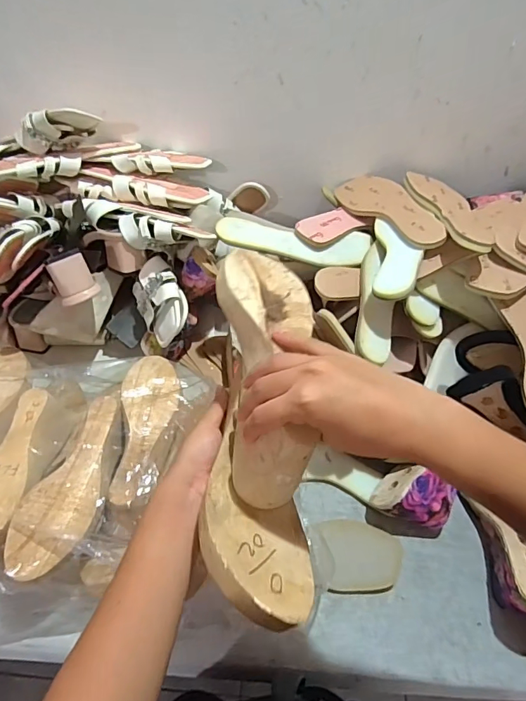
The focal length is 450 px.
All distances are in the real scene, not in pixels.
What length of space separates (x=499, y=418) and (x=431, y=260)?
235 mm

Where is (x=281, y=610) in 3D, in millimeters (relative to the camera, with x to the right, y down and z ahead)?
(12, 166, 287)

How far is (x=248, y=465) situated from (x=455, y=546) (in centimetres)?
41.6

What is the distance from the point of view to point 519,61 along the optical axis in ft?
2.075

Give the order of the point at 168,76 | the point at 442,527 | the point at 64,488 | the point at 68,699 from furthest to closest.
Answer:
the point at 168,76 → the point at 442,527 → the point at 64,488 → the point at 68,699

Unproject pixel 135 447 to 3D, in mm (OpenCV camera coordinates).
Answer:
(-149, 114, 526)

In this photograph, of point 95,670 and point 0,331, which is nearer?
point 95,670

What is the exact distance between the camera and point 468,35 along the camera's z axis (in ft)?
2.000

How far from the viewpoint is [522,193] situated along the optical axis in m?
0.716

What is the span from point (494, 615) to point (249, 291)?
1.672 ft

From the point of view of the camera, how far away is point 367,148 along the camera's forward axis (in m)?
0.727

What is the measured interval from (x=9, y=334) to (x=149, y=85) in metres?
0.450

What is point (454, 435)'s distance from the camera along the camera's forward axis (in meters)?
0.274

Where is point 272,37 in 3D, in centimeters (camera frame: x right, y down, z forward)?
(1.3, -44.0, 62.9)

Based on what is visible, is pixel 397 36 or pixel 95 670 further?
pixel 397 36

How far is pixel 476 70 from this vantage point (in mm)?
640

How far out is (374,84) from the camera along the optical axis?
66.2 cm

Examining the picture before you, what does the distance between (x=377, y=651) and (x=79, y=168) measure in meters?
0.764

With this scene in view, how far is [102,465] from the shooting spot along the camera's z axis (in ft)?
1.671

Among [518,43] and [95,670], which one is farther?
[518,43]

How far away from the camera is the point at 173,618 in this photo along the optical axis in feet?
1.117

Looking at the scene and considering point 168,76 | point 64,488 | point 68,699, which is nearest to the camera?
point 68,699

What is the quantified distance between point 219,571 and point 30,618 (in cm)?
34.1
